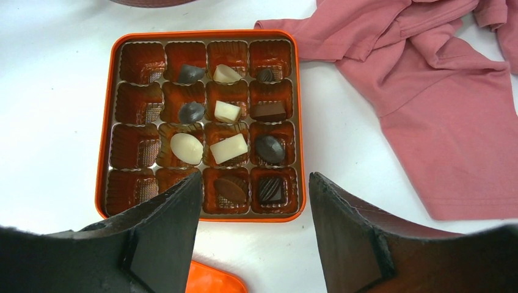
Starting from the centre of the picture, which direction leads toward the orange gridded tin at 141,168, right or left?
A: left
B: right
A
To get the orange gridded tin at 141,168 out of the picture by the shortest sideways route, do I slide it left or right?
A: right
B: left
B
